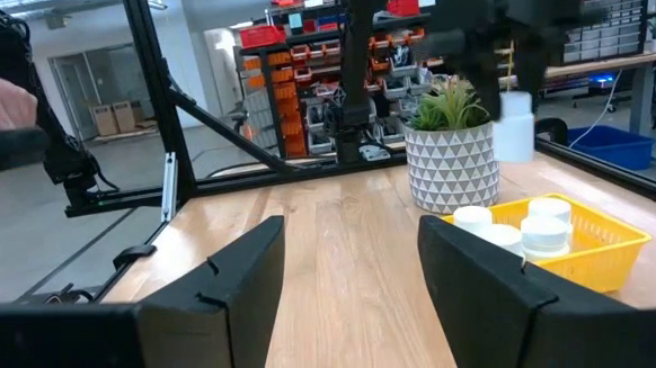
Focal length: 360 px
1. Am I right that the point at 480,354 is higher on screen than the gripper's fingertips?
No
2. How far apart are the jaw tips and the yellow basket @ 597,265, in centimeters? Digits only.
31.2
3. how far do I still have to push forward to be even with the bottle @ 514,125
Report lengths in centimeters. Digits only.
28.1
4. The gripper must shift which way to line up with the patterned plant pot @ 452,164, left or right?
right
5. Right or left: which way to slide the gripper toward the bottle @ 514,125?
right
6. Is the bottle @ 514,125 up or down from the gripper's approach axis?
down
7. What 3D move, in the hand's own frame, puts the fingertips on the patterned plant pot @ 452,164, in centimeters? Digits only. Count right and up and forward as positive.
17.5, -11.8, 37.5
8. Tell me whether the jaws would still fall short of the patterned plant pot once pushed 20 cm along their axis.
Yes
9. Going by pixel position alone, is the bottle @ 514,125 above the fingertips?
Yes
